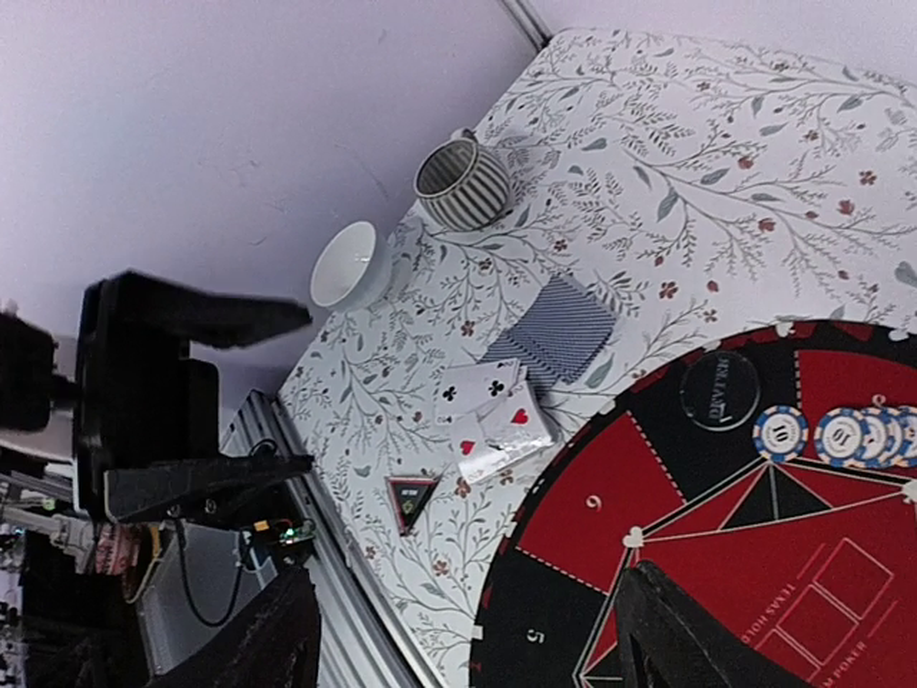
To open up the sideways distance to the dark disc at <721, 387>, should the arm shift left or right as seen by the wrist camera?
Left.
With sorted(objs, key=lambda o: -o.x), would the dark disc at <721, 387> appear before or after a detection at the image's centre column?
Before.
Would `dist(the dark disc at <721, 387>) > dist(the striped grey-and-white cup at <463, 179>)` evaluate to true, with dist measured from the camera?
No.
